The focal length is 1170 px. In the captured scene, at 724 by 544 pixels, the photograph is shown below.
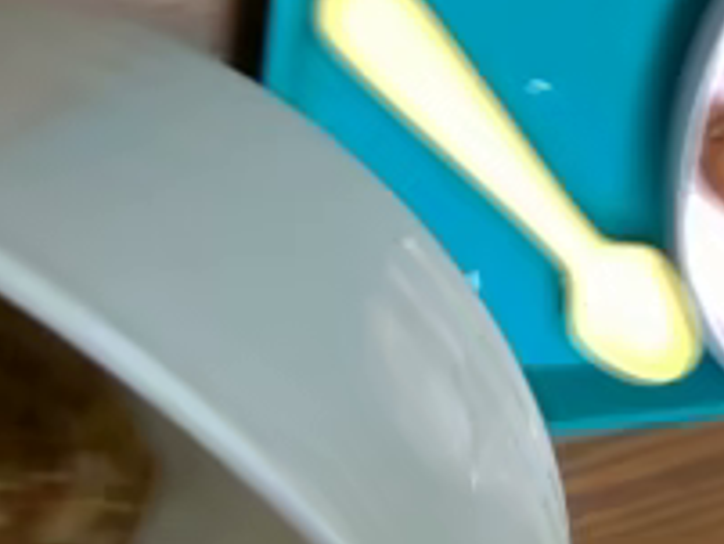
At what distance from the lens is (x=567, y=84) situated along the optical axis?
299 mm

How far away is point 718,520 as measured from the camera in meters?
0.399

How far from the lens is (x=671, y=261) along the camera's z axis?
0.321 m

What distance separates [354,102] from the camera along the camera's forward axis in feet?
0.910

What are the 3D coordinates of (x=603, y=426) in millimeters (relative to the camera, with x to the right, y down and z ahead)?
(72, 46, 342)

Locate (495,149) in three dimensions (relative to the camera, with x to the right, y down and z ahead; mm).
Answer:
(33, -30, 288)

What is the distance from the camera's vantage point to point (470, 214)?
0.991ft

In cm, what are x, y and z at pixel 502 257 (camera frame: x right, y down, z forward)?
(3.8, -0.4, 31.1)

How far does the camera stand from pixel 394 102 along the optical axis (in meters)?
0.275

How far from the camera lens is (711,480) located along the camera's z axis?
0.389 meters

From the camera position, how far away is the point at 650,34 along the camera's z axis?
11.94 inches

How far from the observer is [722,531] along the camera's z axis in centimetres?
40.2
